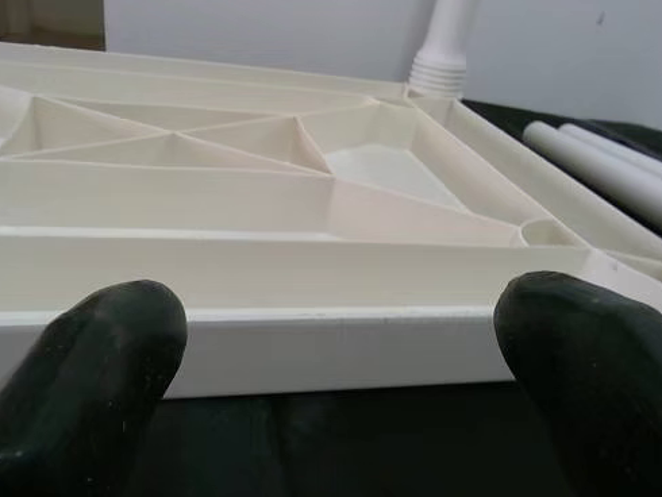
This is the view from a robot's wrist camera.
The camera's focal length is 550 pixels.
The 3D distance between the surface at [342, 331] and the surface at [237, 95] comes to 247 millimeters.
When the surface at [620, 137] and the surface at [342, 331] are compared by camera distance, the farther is the surface at [620, 137].
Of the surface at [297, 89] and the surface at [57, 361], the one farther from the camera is the surface at [297, 89].
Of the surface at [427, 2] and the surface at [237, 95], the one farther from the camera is the surface at [427, 2].
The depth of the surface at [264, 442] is 166 millimeters.
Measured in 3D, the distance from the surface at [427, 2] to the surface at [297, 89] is 225 millimeters.
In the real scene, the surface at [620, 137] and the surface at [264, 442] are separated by 567 millimeters, point to point.
